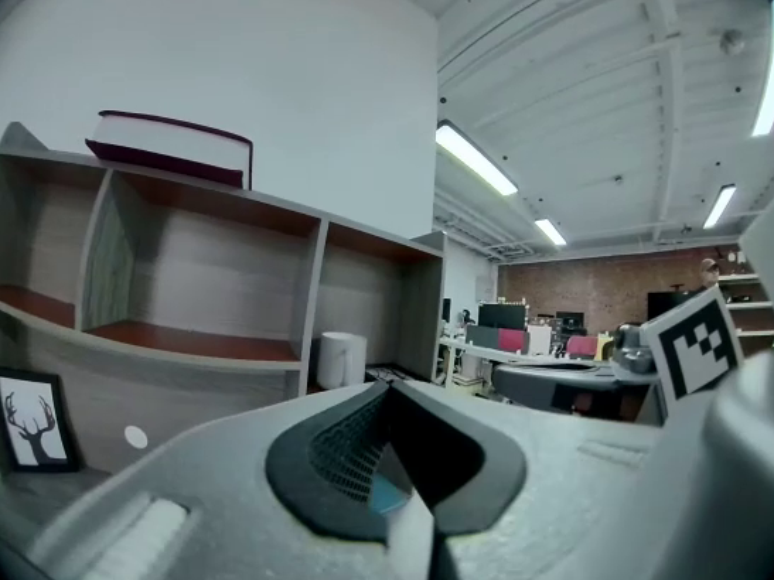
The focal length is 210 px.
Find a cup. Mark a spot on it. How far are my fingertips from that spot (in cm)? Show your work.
Where the fingertips would meet: pixel (408, 374), depth ≈ 11.0 cm
Cup: pixel (338, 361), depth ≈ 32.8 cm
Ahead = object depth - fingertip depth = 32.8 - 11.0 = 21.8 cm
Right of the fingertips ≈ -9.7 cm
Down from the fingertips ≈ 8.4 cm
Straight-line distance = √(ahead² + right² + down²) = √(21.8² + (-9.7)² + 8.4²) = 25.3 cm
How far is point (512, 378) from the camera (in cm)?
15.2
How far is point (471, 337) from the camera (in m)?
2.498
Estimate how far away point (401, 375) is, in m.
0.423
